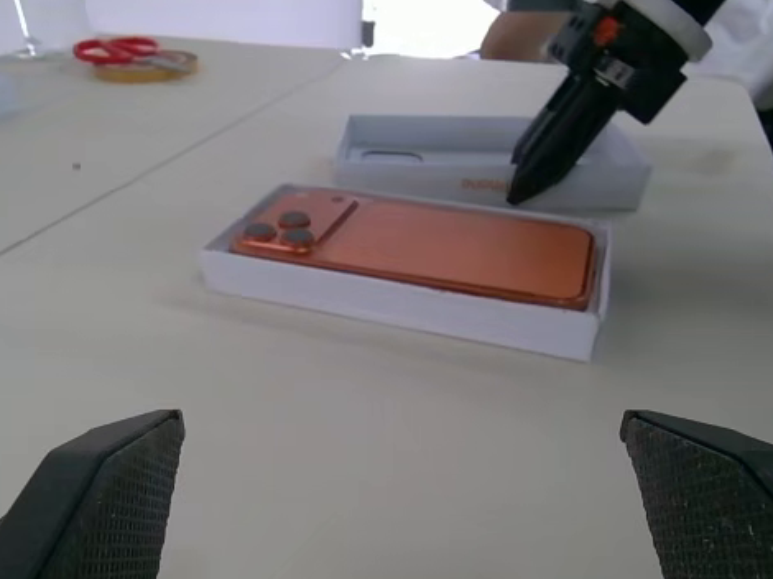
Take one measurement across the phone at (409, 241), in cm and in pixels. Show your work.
Physical size ≈ 15.8 cm
Edges: (254, 216), (594, 271)
Apparent size = √((594 - 254)² + (271 - 216)²) = 344 px
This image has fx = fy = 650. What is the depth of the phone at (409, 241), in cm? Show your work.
Depth = focal length × physical size / apparent size = 650 × 15.8 / 344 = 29.9 cm
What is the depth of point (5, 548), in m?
0.062
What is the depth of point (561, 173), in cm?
35.0
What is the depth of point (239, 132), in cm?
49.0
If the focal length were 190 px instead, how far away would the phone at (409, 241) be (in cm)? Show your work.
Depth = focal length × physical size / apparent size = 190 × 15.8 / 344 = 8.7 cm
